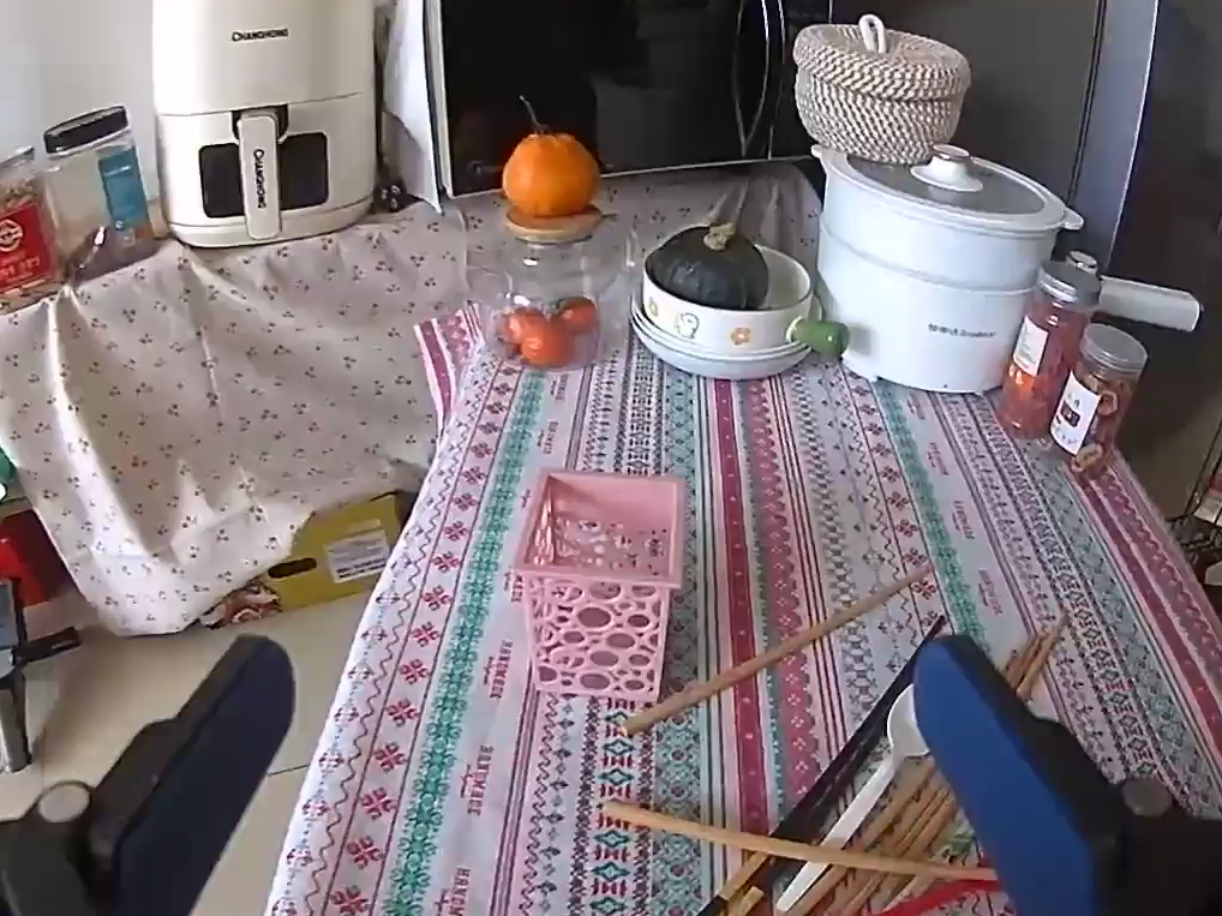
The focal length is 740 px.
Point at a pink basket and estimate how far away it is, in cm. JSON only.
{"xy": [588, 630], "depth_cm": 34.9}
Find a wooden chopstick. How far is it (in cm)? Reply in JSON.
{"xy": [849, 614], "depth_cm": 42.2}
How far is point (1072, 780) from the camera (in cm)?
6.9
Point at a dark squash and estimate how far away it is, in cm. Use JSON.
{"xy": [708, 267], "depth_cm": 59.9}
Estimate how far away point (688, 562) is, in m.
0.46
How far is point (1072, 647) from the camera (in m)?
0.39
